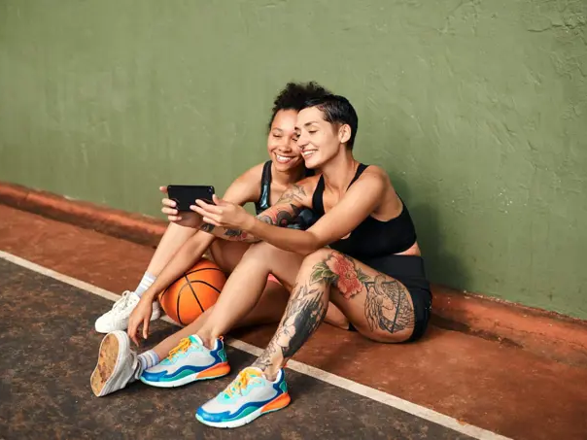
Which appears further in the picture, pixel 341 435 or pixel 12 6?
pixel 12 6

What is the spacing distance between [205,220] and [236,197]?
3.51ft

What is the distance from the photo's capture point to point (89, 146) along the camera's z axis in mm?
6780

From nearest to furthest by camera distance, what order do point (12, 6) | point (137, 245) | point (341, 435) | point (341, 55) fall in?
point (341, 435) → point (341, 55) → point (137, 245) → point (12, 6)

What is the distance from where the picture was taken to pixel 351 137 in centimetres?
386

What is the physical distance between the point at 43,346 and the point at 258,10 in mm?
2791

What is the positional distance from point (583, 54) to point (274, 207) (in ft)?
6.09

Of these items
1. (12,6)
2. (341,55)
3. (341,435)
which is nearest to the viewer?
(341,435)

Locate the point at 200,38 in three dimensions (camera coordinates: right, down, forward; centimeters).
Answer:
(-73, -142, 565)

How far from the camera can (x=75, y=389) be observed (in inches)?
140

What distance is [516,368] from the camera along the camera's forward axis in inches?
152

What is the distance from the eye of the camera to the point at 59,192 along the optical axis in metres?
7.19

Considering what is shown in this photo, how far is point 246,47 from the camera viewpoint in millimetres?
5373

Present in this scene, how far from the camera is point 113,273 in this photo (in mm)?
5319

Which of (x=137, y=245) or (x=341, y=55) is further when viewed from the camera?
(x=137, y=245)

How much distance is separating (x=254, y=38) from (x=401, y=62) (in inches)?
50.8

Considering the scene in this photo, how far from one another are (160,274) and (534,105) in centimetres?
230

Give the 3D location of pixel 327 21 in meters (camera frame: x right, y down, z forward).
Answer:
(0.22, -1.33, 4.85)

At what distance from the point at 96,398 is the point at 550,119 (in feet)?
9.26

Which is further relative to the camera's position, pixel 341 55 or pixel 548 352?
pixel 341 55

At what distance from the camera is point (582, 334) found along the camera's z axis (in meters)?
4.03

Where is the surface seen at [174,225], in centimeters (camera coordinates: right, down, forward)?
(-73, 4, 442)

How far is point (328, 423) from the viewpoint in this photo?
3271 millimetres
